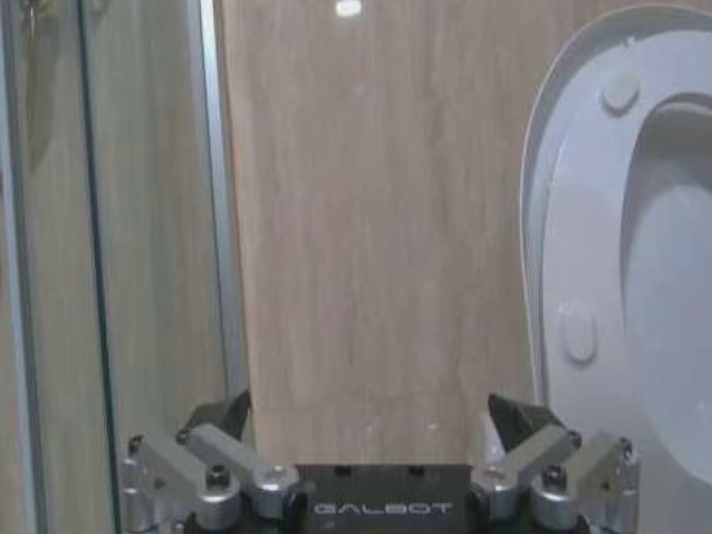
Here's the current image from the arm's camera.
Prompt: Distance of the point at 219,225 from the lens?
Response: 0.852 meters

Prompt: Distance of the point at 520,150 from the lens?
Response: 0.851 meters

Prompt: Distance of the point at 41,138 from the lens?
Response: 0.415 meters

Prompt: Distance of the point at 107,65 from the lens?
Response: 0.534 meters

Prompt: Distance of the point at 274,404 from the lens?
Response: 0.857 meters

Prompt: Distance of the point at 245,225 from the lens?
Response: 0.875 meters

